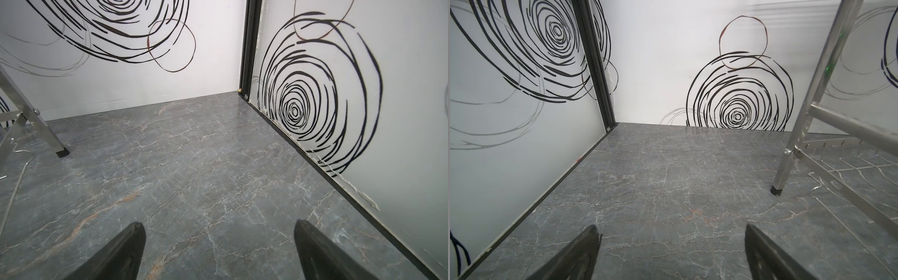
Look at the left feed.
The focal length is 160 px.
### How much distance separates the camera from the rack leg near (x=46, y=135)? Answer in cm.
~25.3 cm

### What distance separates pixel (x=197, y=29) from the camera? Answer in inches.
~16.0 in

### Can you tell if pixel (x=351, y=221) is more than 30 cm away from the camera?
No

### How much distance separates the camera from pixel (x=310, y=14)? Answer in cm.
~28.0 cm

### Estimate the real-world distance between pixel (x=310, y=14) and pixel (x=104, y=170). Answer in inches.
~17.2 in

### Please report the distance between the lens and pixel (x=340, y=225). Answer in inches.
~7.5 in

